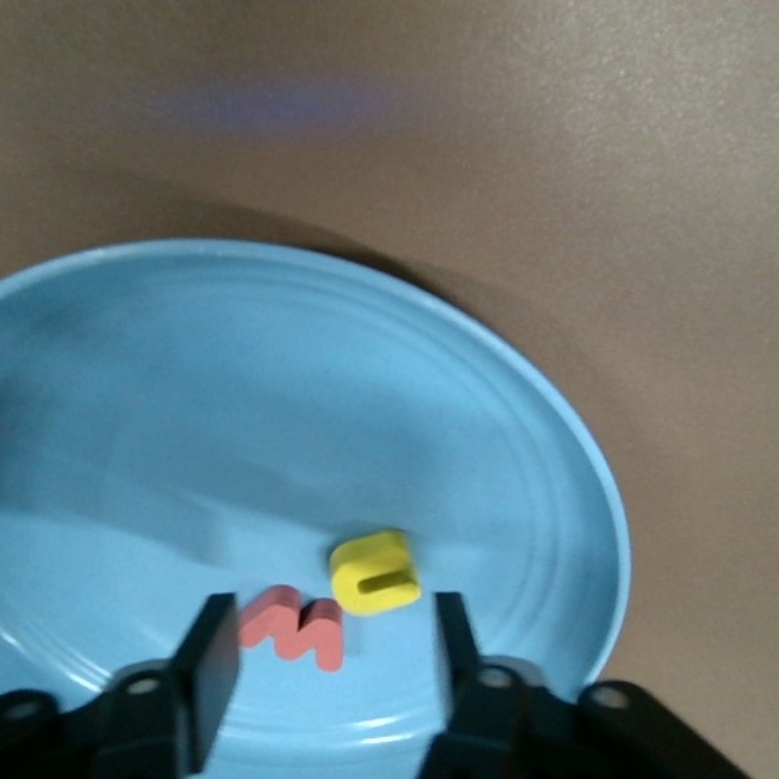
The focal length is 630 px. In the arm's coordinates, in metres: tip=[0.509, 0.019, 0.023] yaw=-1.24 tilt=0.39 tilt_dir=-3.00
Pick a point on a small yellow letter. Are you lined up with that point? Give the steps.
Small yellow letter: at (374, 573)
Going straight down, the gripper lands at: (339, 595)
Offset right in the image ~ 0.010 m
Offset up in the image ~ 0.006 m
Image right, in the arm's axes = (cos(yaw), sin(yaw)) = (cos(-1.24), sin(-1.24)) = (0.325, -0.946)
Image up, in the arm's axes = (-sin(yaw), cos(yaw)) = (0.946, 0.325)
Move = offset right * image right + offset up * image up = 0.010 * (0.325, -0.946) + 0.006 * (0.946, 0.325) = (0.009, -0.008) m
New position = tip + move = (0.509, 0.019) + (0.009, -0.008) = (0.518, 0.011) m
Length of the move = sqrt(0.009**2 + (-0.008)**2) = 0.012 m
Lined up (within 0.02 m)? 0.012 < 0.02, so yes
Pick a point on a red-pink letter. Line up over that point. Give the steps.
Red-pink letter: at (294, 625)
Going straight down, the gripper lands at: (339, 595)
Offset right in the image ~ -0.015 m
Offset up in the image ~ -0.021 m
Image right, in the arm's axes = (cos(yaw), sin(yaw)) = (cos(-1.24), sin(-1.24)) = (0.325, -0.946)
Image up, in the arm's axes = (-sin(yaw), cos(yaw)) = (0.946, 0.325)
Move = offset right * image right + offset up * image up = -0.015 * (0.325, -0.946) + (-0.021) * (0.946, 0.325) = (-0.025, 0.007) m
New position = tip + move = (0.509, 0.019) + (-0.025, 0.007) = (0.484, 0.026) m
Length of the move = sqrt((-0.025)**2 + 0.007**2) = 0.026 m
Already lined up (within 0.02 m)? 0.026 >= 0.02, so no
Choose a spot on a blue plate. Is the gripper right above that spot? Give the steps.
Blue plate: at (99, 421)
Going straight down, the gripper lands at: (339, 595)
Offset right in the image ~ -0.061 m
Offset up in the image ~ 0.048 m
Image right, in the arm's axes = (cos(yaw), sin(yaw)) = (cos(-1.24), sin(-1.24)) = (0.325, -0.946)
Image up, in the arm's axes = (-sin(yaw), cos(yaw)) = (0.946, 0.325)
Move = offset right * image right + offset up * image up = -0.061 * (0.325, -0.946) + 0.048 * (0.946, 0.325) = (0.026, 0.073) m
New position = tip + move = (0.509, 0.019) + (0.026, 0.073) = (0.535, 0.092) m
Length of the move = sqrt(0.026**2 + 0.073**2) = 0.077 m
Lined up (within 0.02 m)? 0.077 >= 0.02, so no
